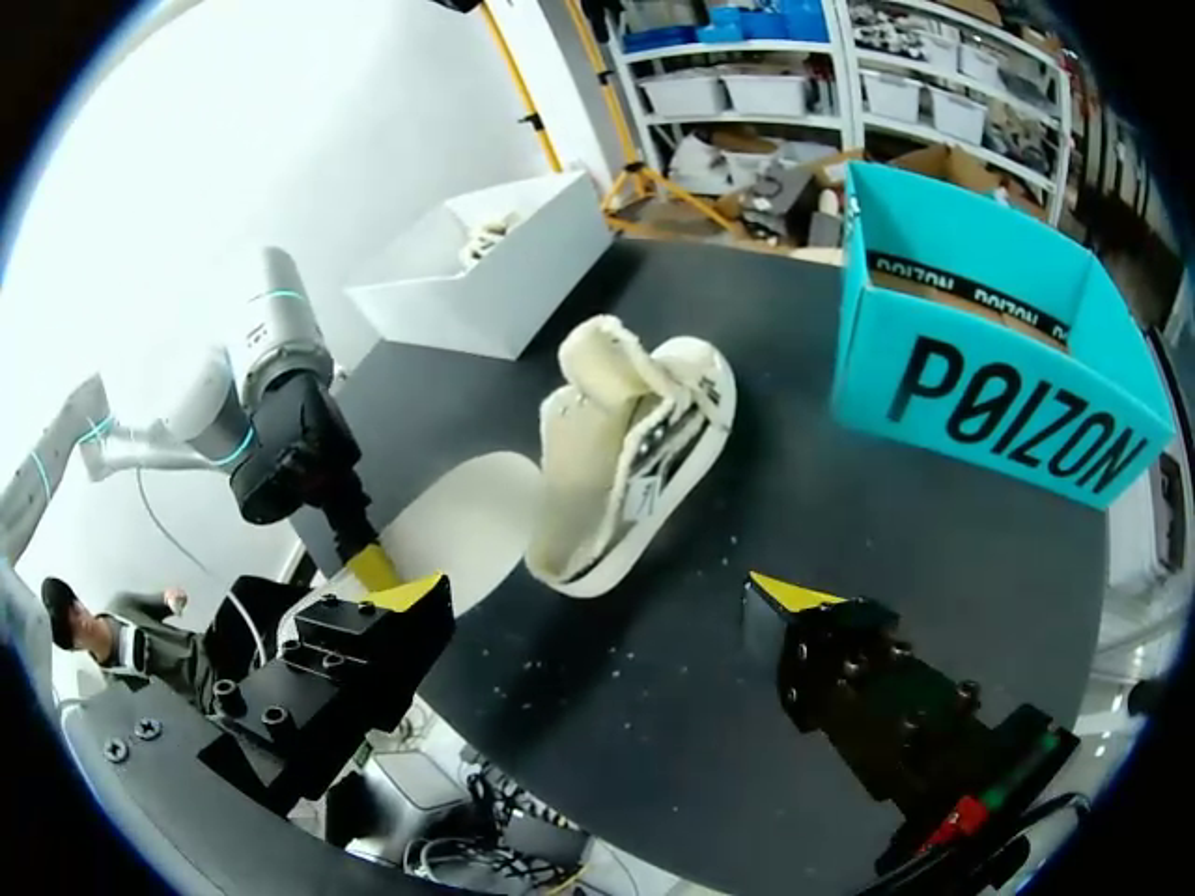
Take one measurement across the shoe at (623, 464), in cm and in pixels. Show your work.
Actual size: about 13.0 cm
Edge pixels: (541, 439), (693, 486)
Size in the image = sqrt((693 - 541)^2 + (486 - 439)^2) = 159 px
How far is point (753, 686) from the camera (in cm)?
23.1
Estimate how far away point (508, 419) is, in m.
0.448
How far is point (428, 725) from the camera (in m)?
0.879
